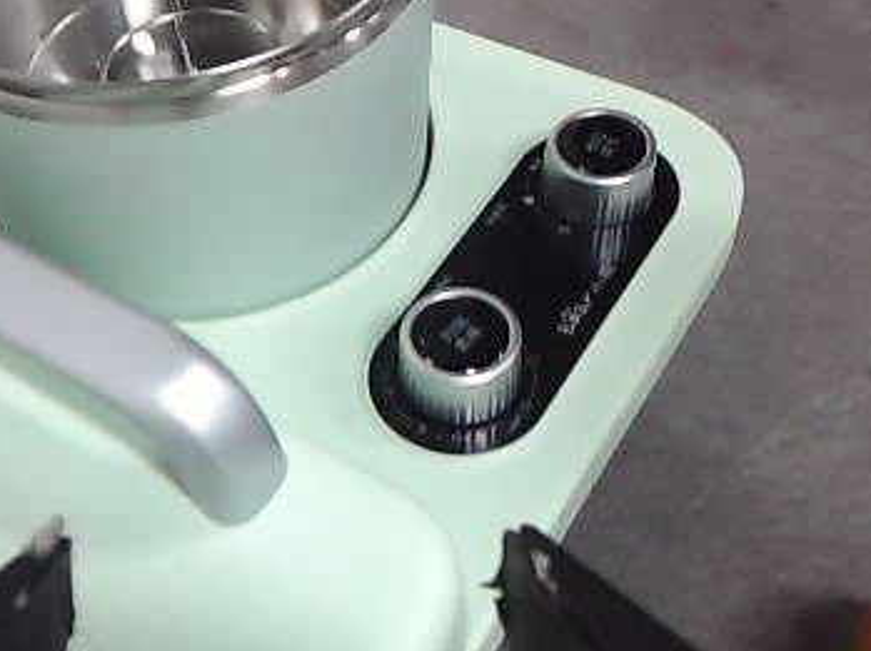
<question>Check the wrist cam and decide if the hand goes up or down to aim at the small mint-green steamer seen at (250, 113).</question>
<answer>up</answer>
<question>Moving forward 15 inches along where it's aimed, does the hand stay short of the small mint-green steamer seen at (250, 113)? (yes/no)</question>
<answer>no</answer>
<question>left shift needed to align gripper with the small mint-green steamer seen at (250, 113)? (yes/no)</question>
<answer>yes</answer>
